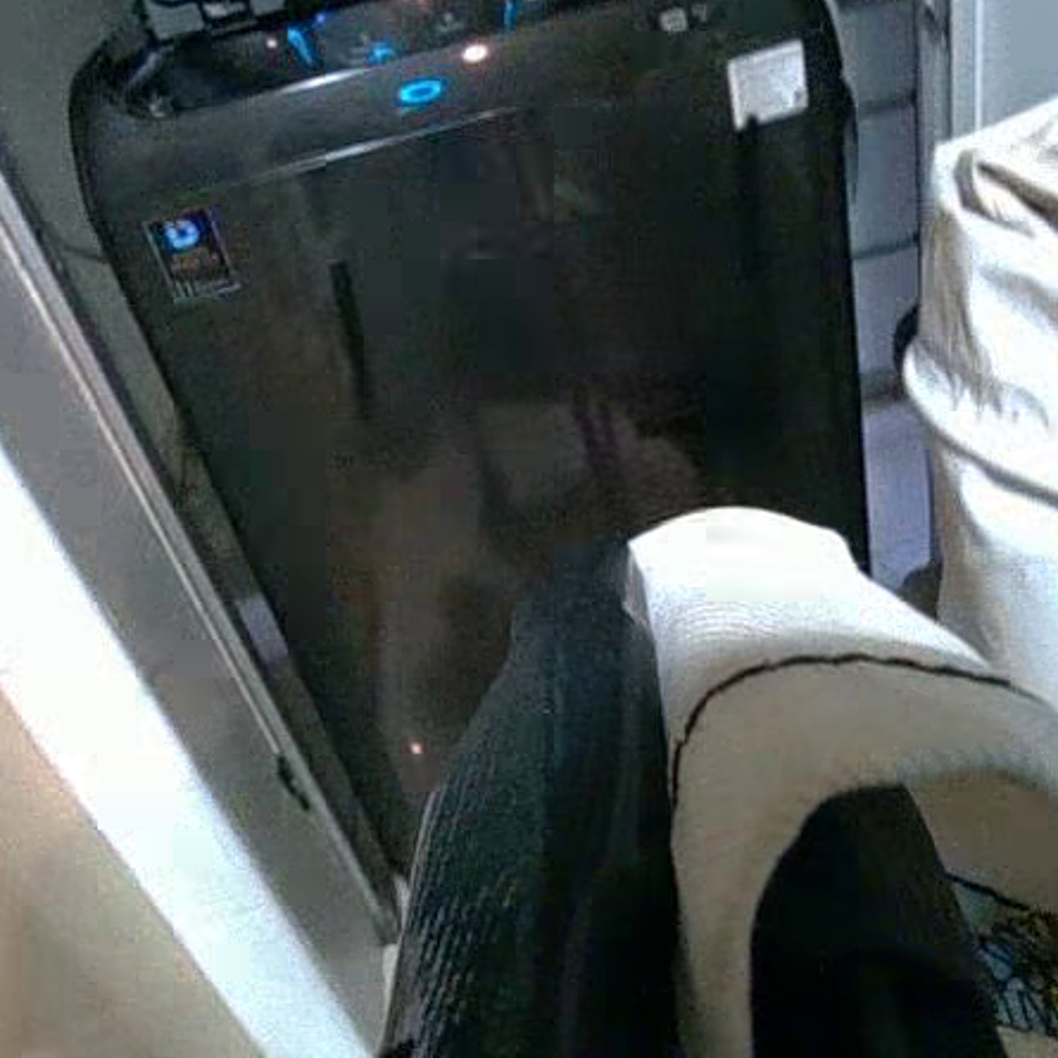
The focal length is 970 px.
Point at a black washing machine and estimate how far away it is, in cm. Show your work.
Position in the image: (467, 212)
Edge pixels: (198, 448), (843, 150)
Size in pixels = sqrt((843 - 198)^2 + (448 - 150)^2) = 711 px
Physical size: about 51.7 cm
Depth = focal length * physical size / size in pixels = 970 * 51.7 / 711 = 70.5 cm
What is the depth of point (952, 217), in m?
0.418
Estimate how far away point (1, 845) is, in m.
0.547
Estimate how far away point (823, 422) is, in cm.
79.9
